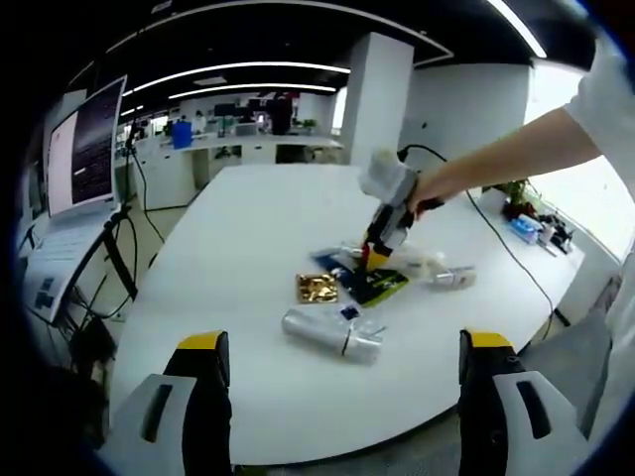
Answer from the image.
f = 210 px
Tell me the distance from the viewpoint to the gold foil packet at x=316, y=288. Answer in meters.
0.323
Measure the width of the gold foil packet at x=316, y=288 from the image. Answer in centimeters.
6.2
